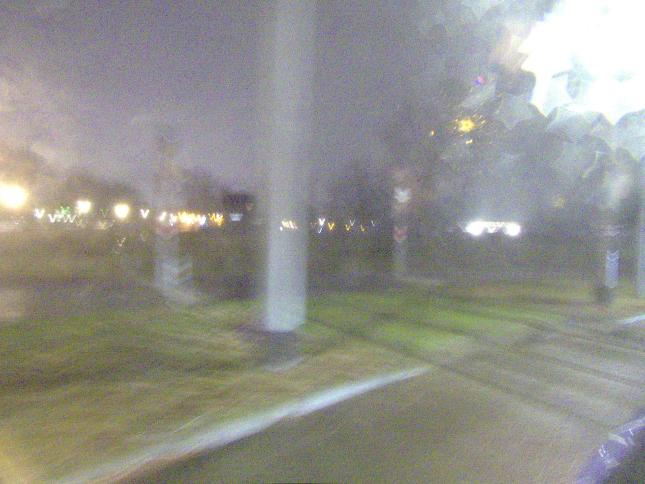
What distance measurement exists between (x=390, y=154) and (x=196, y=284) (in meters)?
12.4

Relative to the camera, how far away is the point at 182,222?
371 inches

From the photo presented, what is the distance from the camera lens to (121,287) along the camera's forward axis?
9.02m

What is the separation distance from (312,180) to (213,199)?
12531 millimetres

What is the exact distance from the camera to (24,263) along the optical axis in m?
12.3

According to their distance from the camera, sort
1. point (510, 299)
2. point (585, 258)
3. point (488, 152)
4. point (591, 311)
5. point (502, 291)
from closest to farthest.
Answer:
point (591, 311), point (510, 299), point (502, 291), point (488, 152), point (585, 258)

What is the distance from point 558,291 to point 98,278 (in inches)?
479

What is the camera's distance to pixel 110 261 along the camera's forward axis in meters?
14.5

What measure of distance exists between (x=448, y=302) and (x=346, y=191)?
1638 inches

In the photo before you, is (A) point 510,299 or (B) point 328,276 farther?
(B) point 328,276

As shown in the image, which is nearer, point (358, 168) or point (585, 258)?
point (585, 258)

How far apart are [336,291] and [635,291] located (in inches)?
312

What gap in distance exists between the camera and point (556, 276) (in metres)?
14.9

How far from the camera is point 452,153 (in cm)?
1965

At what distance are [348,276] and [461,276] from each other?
12.6 ft

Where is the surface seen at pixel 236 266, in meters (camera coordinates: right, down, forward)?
(-3.39, 0.93, 15.48)

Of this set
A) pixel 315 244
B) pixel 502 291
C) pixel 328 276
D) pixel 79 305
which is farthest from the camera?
pixel 315 244

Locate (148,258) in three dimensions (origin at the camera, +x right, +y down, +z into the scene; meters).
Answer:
(-7.80, 0.71, 17.55)

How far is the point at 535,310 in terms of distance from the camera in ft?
26.6

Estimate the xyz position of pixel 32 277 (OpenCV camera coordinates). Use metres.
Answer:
(-7.23, 0.86, 9.62)

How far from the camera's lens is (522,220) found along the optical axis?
76.2 m

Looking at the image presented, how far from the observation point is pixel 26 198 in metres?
76.1

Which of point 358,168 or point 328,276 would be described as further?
point 358,168
